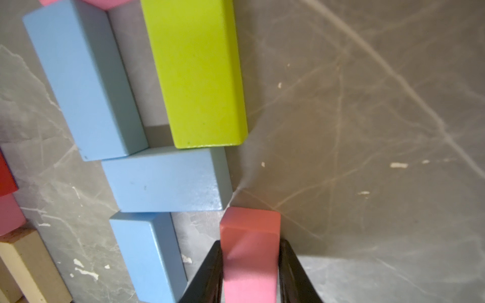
- Tell me the gap between the fingertips and the salmon-pink block at (250, 227). Round it. Say it as you would aloud.
- Two centimetres
- State the lateral offset of the light blue block at (68, 27) with respect to the gripper tips. Round it. Say it as you would aloud.
- Left by seven centimetres
- Which way, up or down in its own camera frame, should the end effector shift to point directly at the light blue block at (68, 27)?
- Up
